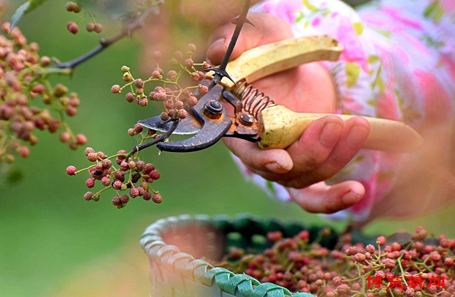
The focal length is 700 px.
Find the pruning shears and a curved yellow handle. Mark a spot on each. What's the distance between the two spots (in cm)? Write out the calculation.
Pruning shears: pixel (264, 111), depth ≈ 47.6 cm
Curved yellow handle: pixel (295, 124), depth ≈ 47.9 cm
Offset across the image ≈ 2.3 cm
Depth offset = 47.9 − 47.6 = 0.3 cm
Straight-line distance = √(offset across the image² + depth offset²) = √(2.3² + 0.3²) = 2.3 cm
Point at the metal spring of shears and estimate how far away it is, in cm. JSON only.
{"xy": [251, 98], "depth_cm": 51.1}
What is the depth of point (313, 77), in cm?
57.6
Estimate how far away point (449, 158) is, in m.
0.613
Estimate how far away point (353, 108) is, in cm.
59.1
